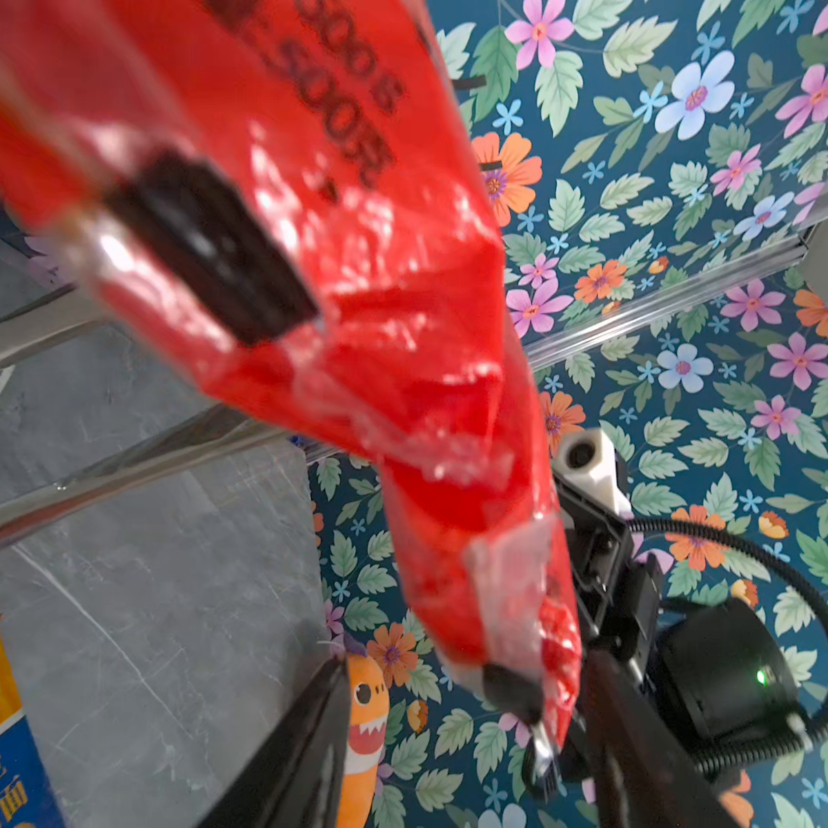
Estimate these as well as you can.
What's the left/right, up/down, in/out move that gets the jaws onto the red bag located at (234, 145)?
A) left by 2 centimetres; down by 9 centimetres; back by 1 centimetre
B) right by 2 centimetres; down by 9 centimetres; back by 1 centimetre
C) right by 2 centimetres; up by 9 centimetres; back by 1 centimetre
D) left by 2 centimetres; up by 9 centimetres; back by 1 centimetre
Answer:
D) left by 2 centimetres; up by 9 centimetres; back by 1 centimetre
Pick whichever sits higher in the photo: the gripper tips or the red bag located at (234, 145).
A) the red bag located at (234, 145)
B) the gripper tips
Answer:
A) the red bag located at (234, 145)
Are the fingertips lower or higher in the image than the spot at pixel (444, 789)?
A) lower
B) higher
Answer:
B) higher
